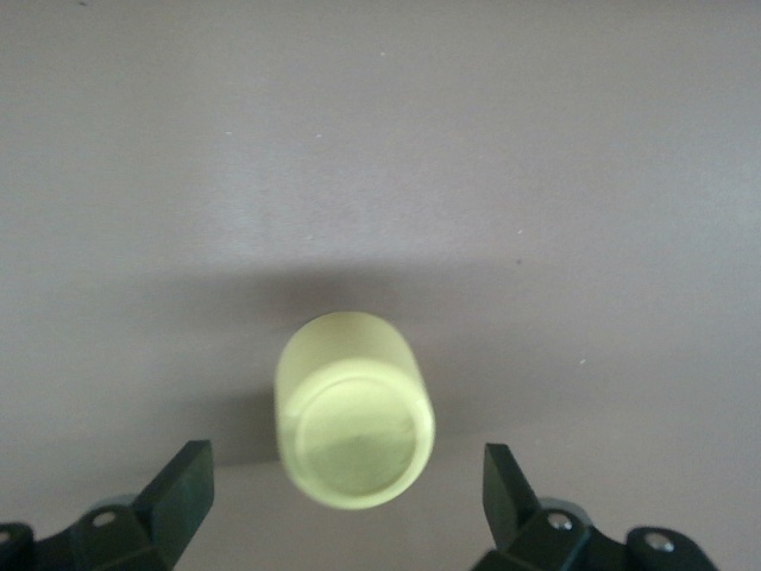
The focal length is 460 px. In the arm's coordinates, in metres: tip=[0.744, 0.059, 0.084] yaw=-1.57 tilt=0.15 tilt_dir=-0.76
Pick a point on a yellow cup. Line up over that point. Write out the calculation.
Yellow cup: pixel (352, 403)
Where the gripper would land: (352, 452)
Offset right in the picture ≈ 0.000 m
Offset up in the picture ≈ 0.018 m
Picture right, in the arm's axes = (cos(yaw), sin(yaw)) = (cos(-1.57), sin(-1.57)) = (0.001, -1.000)
Picture up, in the arm's axes = (-sin(yaw), cos(yaw)) = (1.000, 0.001)
Move = offset right × picture right + offset up × picture up = 0.000 × (0.001, -1.000) + 0.018 × (1.000, 0.001) = (0.018, 0.000) m
Target = tip + move = (0.744, 0.059) + (0.018, 0.000) = (0.762, 0.059) m
Length of the move = √(0.018² + 0.000²) = 0.018 m
Lined up before the move (within 0.02 m)? 0.018 < 0.02, so yes
